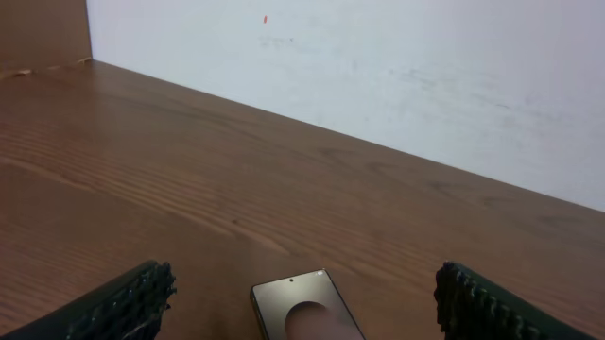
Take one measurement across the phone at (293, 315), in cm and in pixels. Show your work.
True size ≈ 7.8 cm
Opposite edges: (259, 324), (344, 303)
Size in pixels = √((344 - 259)² + (324 - 303)²) = 88 px
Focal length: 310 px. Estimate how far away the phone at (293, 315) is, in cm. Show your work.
Depth = focal length × true size / size in pixels = 310 × 7.8 / 88 = 27.5 cm
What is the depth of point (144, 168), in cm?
37.9
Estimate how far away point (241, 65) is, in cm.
60.5
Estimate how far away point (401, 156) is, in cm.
59.3
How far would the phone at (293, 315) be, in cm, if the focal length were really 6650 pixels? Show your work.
Depth = focal length × true size / size in pixels = 6650 × 7.8 / 88 = 589.4 cm
